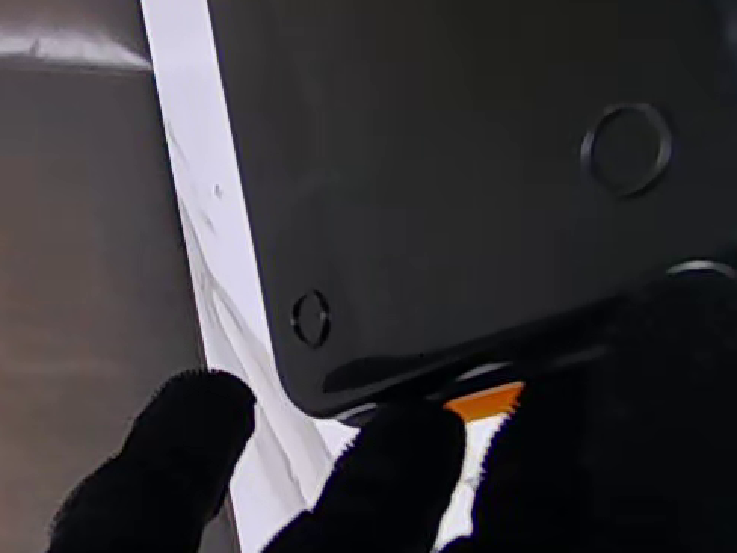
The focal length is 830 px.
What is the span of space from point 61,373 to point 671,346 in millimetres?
372

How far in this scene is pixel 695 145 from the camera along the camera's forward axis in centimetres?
10.9

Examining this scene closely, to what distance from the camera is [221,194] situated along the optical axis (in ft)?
1.43

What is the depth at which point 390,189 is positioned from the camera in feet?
0.47

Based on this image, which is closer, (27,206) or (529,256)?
(529,256)

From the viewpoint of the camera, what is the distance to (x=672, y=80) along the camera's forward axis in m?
0.11

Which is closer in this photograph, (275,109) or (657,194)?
(657,194)

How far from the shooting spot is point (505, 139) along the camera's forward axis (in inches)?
4.99

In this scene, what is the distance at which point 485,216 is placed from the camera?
0.424 feet

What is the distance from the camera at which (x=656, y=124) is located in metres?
0.11

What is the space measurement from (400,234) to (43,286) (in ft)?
1.11

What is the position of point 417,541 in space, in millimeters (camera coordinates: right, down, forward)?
(7, 40, 130)

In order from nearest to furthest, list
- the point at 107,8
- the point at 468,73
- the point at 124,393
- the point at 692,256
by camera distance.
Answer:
the point at 692,256 < the point at 468,73 < the point at 124,393 < the point at 107,8

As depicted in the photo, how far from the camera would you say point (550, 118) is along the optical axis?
0.12 metres

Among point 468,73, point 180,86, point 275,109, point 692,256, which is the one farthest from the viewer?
point 180,86

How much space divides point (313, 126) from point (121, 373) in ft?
1.03

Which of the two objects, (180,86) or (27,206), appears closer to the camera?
(27,206)

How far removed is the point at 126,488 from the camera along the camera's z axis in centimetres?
12.3

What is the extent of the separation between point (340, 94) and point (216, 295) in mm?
302

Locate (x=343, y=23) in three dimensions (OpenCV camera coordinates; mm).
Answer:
(-5, -44, 152)

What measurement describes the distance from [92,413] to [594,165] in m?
0.36

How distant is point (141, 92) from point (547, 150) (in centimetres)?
44.4

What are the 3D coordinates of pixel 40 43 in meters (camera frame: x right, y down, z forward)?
(-0.202, -0.148, 0.492)
